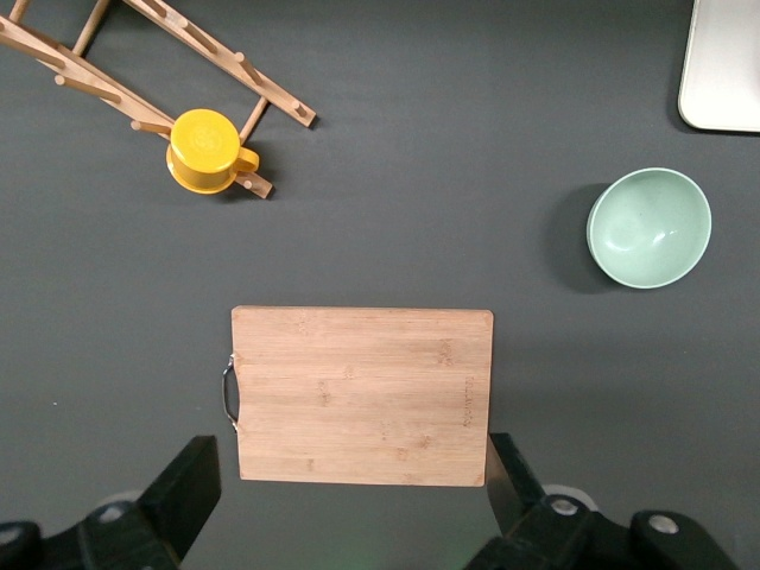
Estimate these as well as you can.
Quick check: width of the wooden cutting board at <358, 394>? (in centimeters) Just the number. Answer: 32.3
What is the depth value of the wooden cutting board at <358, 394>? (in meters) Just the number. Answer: 0.597
